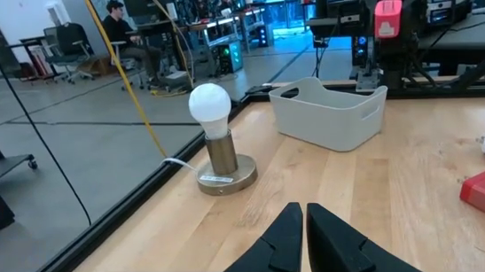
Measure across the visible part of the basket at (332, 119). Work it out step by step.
True size ≈ 20.5 cm
Edge pixels: (273, 107), (381, 121)
Size in the image = √((381 - 273)² + (121 - 107)²) = 109 px
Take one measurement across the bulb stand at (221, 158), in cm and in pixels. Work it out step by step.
True size ≈ 8.5 cm
Edge pixels: (216, 139), (232, 193)
Size in the image = √((232 - 216)² + (193 - 139)²) = 56 px
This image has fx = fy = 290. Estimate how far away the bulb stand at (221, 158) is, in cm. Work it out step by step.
Distance from the camera = focal length × true size / size in the image = 290 × 8.5 / 56 = 44.0 cm
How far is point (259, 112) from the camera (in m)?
0.72
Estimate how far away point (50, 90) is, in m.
4.80
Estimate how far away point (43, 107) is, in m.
4.08
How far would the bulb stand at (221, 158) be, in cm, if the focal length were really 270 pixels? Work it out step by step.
Distance from the camera = focal length × true size / size in the image = 270 × 8.5 / 56 = 41.0 cm
